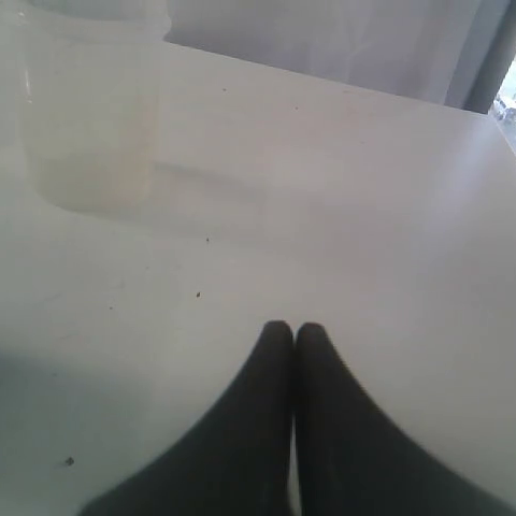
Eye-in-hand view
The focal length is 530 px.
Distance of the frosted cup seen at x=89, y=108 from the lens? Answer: 13 inches.
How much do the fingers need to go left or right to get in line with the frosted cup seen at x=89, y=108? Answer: Left: 5 inches.
